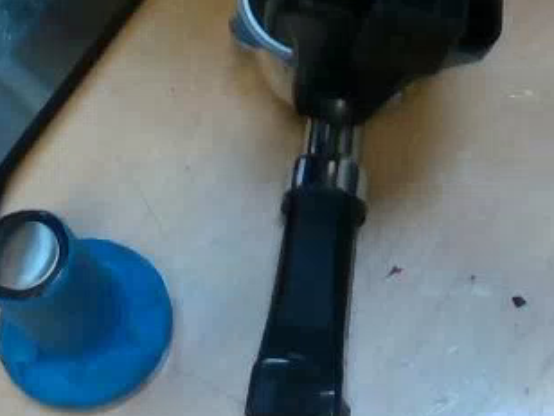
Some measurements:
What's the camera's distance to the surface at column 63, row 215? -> Around 35.3cm.
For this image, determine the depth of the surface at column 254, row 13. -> Depth: 33.4cm.
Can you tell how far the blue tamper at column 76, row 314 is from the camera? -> The blue tamper at column 76, row 314 sits about 29.1cm away.
